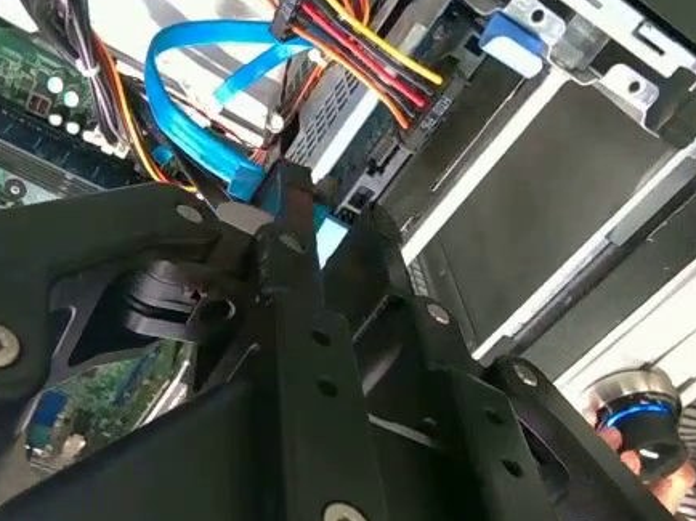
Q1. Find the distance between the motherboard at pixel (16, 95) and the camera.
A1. 30.2 cm

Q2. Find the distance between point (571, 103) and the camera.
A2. 27.5 cm

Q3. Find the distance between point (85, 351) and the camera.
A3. 9.5 cm

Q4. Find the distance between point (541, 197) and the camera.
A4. 26.6 cm

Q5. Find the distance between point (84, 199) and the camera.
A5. 9.7 cm

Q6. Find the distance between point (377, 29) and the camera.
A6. 21.5 cm

